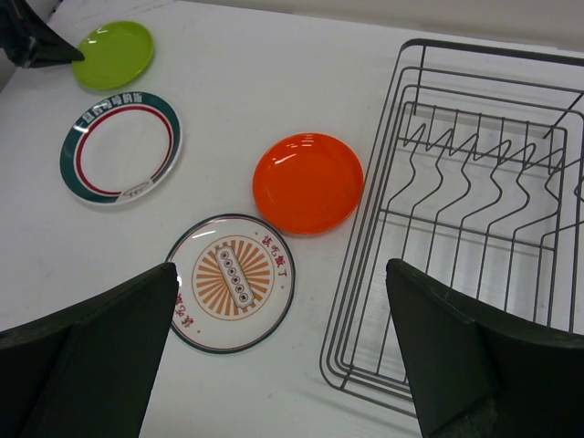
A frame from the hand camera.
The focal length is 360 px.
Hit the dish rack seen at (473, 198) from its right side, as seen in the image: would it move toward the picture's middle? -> yes
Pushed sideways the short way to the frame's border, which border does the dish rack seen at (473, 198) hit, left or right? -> right
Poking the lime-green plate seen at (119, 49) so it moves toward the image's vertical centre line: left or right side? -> left
